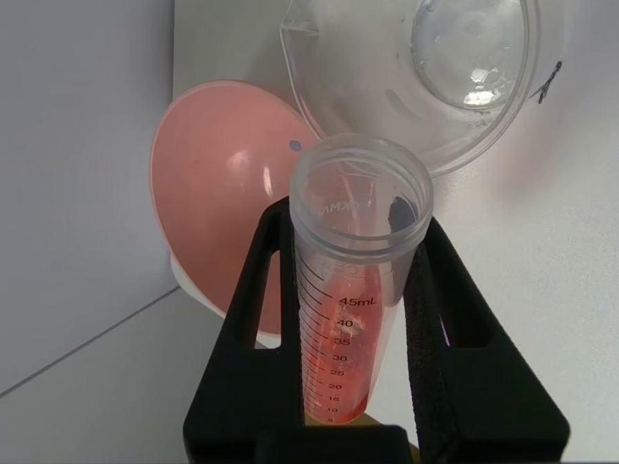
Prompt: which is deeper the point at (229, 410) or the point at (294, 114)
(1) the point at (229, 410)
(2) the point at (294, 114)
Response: (2)

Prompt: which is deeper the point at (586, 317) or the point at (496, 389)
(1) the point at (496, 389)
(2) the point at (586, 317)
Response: (2)

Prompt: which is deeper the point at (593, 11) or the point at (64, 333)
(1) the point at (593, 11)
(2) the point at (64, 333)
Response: (2)

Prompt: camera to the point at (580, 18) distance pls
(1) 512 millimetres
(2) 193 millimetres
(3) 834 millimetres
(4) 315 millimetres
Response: (2)

